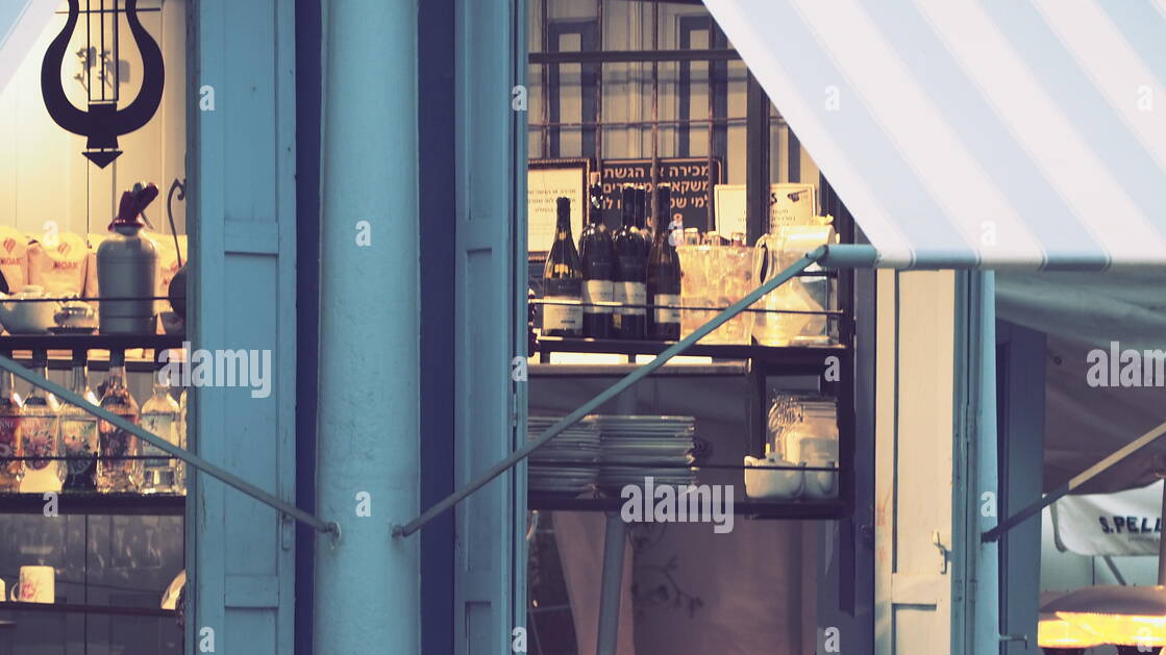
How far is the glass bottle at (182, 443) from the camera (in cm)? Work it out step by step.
Edge pixels: (182, 389), (181, 493)
Real span ≈ 29.9 cm
Span in pixels = √((182 - 181)² + (493 - 389)²) = 104 px
Focal length ≈ 3820 px
Depth = focal length · real span / span in pixels = 3820 · 29.9 / 104 = 1098.2 cm
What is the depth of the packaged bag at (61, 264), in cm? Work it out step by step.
Edge pixels: (57, 232), (57, 297)
Real span ≈ 19.0 cm
Span in pixels = 297 - 232 = 65 px
Depth = focal length · real span / span in pixels = 3820 · 19.0 / 65 = 1116.6 cm
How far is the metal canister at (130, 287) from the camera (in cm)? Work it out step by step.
Edge pixels: (127, 226), (127, 336)
Real span ≈ 31.5 cm
Span in pixels = 336 - 226 = 110 px
Depth = focal length · real span / span in pixels = 3820 · 31.5 / 110 = 1093.9 cm
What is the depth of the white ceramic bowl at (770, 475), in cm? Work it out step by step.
Edge pixels: (743, 478), (804, 478)
Real span ≈ 17.6 cm
Span in pixels = 804 - 743 = 61 px
Depth = focal length · real span / span in pixels = 3820 · 17.6 / 61 = 1102.2 cm
